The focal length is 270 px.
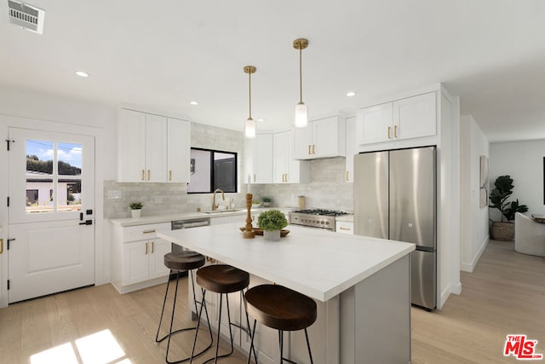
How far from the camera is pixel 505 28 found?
6.08ft

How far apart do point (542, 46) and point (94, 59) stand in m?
3.68

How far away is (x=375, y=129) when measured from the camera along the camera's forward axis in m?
3.36

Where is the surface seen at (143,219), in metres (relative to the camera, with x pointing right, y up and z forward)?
(-1.73, -0.50, 3.56)

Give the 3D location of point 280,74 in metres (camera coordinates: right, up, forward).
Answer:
(0.08, 1.06, 2.63)

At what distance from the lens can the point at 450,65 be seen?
2432 millimetres

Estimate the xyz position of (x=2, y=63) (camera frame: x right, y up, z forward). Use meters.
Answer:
(-2.43, 1.07, 2.40)

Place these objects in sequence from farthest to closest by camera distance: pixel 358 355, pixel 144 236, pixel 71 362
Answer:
1. pixel 144 236
2. pixel 71 362
3. pixel 358 355

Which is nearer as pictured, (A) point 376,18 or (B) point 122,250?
(A) point 376,18

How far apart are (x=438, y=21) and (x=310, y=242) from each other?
177 cm

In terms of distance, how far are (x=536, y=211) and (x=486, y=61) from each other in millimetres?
6480

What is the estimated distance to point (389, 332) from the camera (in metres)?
1.73

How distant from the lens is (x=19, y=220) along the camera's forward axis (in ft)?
10.2

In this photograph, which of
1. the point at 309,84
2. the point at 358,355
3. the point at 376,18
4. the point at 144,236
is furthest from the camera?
the point at 144,236

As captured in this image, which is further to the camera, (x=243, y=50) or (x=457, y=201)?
(x=457, y=201)

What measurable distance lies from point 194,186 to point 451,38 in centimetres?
406

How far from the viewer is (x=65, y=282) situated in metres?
3.40

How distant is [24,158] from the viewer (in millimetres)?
3135

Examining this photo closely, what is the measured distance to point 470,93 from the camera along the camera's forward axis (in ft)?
10.4

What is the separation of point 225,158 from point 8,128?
3.01 metres

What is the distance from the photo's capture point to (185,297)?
324cm

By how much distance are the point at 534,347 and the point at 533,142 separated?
6.50 meters

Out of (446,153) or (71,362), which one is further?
(446,153)
